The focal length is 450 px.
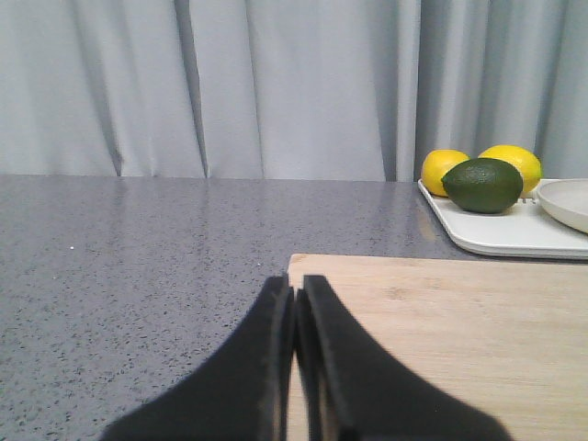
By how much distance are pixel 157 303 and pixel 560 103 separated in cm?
65.7

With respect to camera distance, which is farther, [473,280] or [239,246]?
[239,246]

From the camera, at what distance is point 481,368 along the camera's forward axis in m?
0.243

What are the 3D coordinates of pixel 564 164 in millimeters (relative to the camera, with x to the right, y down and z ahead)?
(422, -55, 711)

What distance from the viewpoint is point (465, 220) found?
514 mm

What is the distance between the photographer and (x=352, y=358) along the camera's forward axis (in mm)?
77

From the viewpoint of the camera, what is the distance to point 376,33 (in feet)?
2.123

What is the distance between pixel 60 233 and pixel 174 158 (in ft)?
0.822

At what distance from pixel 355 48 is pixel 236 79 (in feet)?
0.579

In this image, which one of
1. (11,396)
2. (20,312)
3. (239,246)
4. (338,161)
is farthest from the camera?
(338,161)

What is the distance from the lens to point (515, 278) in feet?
1.131

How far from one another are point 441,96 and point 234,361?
26.77 inches

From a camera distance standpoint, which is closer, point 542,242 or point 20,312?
point 20,312

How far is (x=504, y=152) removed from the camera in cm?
59.7

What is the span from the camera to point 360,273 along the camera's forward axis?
34.9 cm

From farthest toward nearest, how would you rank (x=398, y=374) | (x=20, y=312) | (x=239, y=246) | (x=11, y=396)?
(x=239, y=246) > (x=20, y=312) > (x=11, y=396) > (x=398, y=374)

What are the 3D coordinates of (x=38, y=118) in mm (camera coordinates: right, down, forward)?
(-390, -123, 690)

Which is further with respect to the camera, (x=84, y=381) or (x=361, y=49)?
(x=361, y=49)

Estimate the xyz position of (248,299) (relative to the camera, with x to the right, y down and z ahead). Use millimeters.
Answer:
(-35, 76, 345)

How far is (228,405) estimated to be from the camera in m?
0.063

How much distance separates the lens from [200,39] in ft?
2.102

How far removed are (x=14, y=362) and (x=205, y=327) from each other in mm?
114

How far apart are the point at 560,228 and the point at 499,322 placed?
0.262 metres
